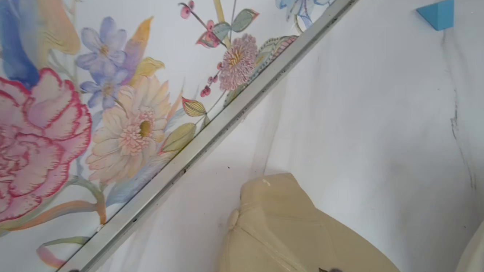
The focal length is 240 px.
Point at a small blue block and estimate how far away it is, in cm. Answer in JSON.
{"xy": [435, 15], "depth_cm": 39.2}
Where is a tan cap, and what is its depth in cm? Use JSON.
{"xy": [276, 265], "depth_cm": 17.8}
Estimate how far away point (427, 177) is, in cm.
29.9
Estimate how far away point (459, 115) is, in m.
0.328
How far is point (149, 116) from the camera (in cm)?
29.5
